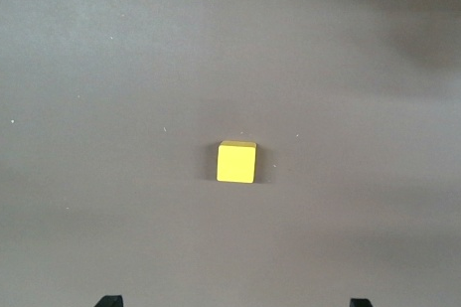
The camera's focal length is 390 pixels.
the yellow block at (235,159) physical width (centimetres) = 4.9
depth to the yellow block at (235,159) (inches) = 20.4
